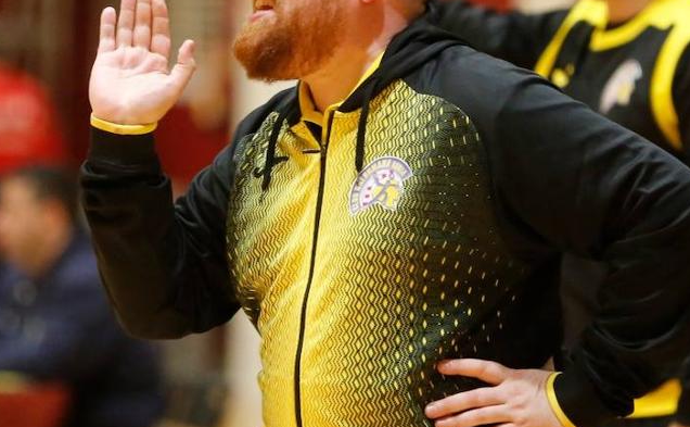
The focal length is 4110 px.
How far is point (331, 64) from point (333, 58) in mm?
25

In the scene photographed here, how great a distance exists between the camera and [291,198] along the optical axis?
6212 mm

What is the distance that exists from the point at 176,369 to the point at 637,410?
56.9ft

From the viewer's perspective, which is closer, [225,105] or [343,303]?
[343,303]

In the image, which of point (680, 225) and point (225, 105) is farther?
point (225, 105)

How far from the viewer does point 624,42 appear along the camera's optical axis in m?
8.14

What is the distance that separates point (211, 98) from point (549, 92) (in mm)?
20434

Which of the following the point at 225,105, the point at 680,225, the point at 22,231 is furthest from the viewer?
the point at 225,105

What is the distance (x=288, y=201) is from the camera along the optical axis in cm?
622

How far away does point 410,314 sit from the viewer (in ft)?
19.4

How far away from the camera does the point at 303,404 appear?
19.8 feet

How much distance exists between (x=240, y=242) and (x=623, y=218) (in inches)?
31.4

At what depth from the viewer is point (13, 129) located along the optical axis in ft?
80.8

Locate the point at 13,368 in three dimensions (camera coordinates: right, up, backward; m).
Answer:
(-1.06, -0.50, -13.14)

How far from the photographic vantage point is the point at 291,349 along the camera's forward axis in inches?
239

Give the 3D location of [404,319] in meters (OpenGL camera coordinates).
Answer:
(0.08, -0.15, -5.90)

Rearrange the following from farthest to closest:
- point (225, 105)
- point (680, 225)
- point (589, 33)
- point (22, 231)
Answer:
point (225, 105), point (22, 231), point (589, 33), point (680, 225)

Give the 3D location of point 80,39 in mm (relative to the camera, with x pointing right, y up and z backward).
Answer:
(-1949, 1281, -30339)

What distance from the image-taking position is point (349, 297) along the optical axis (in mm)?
5922

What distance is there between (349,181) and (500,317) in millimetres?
297

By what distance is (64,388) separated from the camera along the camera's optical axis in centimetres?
1330

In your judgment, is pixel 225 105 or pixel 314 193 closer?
pixel 314 193

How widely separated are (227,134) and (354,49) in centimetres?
2096
